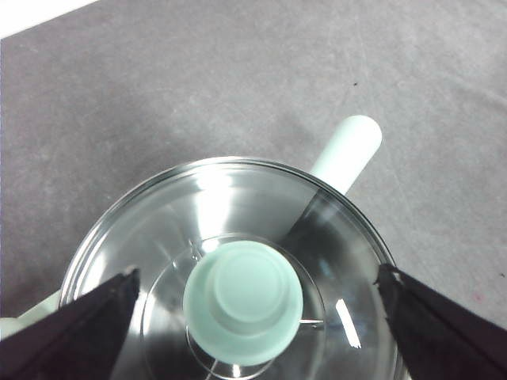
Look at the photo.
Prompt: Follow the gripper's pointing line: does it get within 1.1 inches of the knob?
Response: yes

